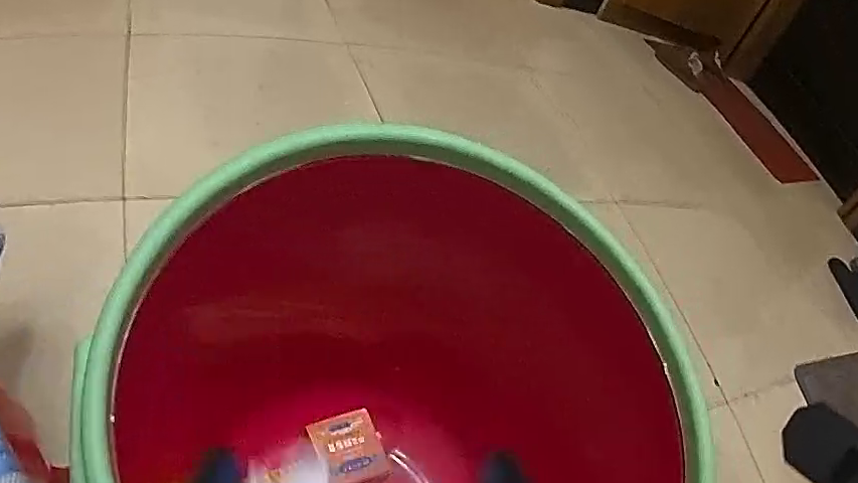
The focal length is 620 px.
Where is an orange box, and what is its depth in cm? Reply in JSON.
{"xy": [346, 440], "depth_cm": 40.7}
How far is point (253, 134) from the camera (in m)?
1.08
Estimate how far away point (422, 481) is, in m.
0.43
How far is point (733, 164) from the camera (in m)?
1.67
